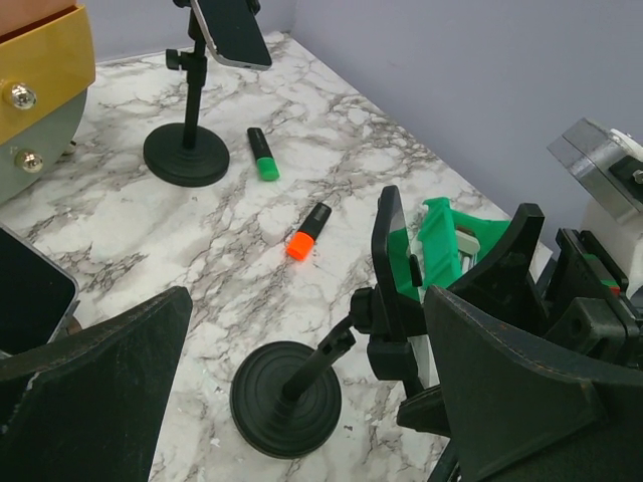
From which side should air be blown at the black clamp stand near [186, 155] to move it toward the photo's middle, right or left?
Left
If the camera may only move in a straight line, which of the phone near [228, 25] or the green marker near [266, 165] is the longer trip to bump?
The green marker
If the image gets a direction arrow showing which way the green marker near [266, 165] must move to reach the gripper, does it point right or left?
Right
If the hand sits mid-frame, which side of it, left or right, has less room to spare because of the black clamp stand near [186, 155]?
Left
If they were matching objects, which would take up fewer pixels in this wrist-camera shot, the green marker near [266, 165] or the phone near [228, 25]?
The green marker
